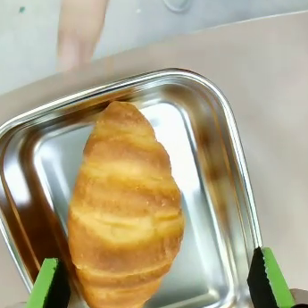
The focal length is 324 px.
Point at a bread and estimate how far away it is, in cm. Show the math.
Position in the image: (125, 225)
Edges: (70, 203), (183, 233)
Size in pixels = √((183 - 70)² + (233 - 203)²) = 117 px
Real size ≈ 6.5 cm
Depth = focal length · real size / size in pixels = 324 · 6.5 / 117 = 18.0 cm
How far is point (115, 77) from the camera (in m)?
0.194
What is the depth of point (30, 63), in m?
1.032
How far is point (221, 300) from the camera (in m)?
0.223
